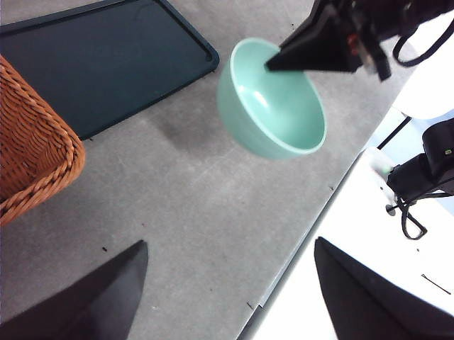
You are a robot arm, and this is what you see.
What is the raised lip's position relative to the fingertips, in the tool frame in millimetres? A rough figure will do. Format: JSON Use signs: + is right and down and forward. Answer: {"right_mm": -31, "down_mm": -57, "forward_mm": 408}
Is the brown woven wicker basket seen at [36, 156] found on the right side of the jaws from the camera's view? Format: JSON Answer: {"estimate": false}
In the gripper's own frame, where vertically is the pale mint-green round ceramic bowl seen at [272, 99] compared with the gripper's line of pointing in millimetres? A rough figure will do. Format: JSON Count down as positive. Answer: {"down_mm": -18}
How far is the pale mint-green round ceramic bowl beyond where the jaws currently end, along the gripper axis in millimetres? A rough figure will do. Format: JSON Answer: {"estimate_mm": 267}
